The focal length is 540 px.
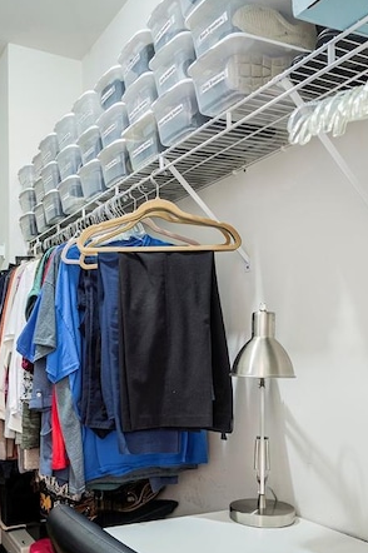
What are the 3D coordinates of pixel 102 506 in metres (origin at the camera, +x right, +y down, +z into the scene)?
(-0.30, 0.86, 1.89)

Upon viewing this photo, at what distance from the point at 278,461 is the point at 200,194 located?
3.30 ft

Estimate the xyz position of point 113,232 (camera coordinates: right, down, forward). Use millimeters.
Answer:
(-235, -134, 1778)

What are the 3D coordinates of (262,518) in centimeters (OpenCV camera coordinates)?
(21, 64, 137)

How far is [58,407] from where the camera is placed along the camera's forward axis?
5.56ft

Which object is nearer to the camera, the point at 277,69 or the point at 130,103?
the point at 277,69

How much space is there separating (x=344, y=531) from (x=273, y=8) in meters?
1.26

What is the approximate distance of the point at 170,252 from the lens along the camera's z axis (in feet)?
5.60

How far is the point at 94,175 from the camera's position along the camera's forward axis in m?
2.11

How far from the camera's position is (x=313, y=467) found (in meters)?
1.46

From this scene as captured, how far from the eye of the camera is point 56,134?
2.45 metres

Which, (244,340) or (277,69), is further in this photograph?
(244,340)

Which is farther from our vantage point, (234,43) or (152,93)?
(152,93)

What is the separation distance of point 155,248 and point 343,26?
2.57ft

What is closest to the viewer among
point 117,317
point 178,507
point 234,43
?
point 234,43

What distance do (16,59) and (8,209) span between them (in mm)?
796

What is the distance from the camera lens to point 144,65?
1.89 m

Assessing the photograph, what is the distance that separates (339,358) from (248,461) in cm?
50

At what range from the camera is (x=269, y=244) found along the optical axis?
1.72 meters

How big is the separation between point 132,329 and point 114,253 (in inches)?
10.8

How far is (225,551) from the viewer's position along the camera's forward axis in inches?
46.4

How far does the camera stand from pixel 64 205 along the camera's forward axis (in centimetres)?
233

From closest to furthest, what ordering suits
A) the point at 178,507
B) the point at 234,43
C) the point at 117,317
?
the point at 234,43
the point at 117,317
the point at 178,507
